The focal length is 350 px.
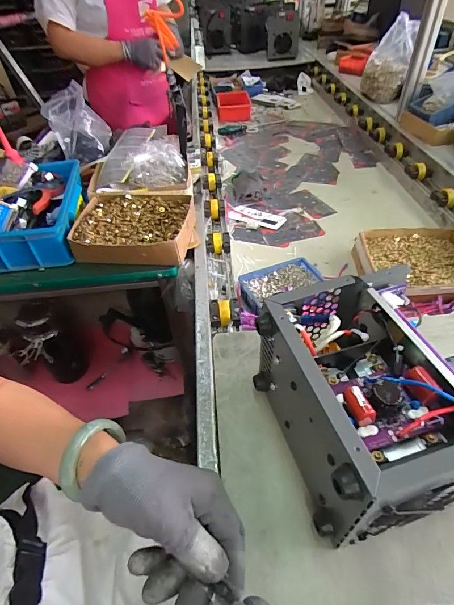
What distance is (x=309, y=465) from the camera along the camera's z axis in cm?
38.0

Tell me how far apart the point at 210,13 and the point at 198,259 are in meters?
2.38

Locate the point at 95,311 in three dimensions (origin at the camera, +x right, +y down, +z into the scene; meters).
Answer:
(-0.345, 0.025, 0.927)

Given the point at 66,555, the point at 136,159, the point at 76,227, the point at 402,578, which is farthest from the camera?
the point at 136,159

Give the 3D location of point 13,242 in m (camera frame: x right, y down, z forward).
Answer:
(-0.378, -0.106, 0.624)

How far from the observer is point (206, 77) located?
6.149ft

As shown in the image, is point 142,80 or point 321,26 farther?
point 321,26

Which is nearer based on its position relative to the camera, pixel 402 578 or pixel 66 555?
pixel 402 578

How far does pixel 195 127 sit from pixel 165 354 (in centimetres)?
83.5

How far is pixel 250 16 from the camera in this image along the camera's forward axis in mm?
2122

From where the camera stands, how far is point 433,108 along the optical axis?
3.340 ft

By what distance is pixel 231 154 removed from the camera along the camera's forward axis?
1.21m

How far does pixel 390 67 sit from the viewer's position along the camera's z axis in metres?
1.22

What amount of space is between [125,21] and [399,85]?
0.97 meters

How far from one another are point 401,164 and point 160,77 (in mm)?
912

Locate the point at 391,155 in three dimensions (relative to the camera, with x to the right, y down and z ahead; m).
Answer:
(0.488, -0.437, 1.048)

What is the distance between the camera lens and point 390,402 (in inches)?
11.59

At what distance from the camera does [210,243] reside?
76.2 cm

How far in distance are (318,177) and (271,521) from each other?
95.7cm

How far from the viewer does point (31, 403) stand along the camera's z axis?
367 millimetres

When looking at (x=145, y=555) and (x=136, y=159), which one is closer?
(x=145, y=555)

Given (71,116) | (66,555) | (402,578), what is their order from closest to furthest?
(402,578)
(66,555)
(71,116)

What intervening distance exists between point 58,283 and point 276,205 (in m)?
0.59
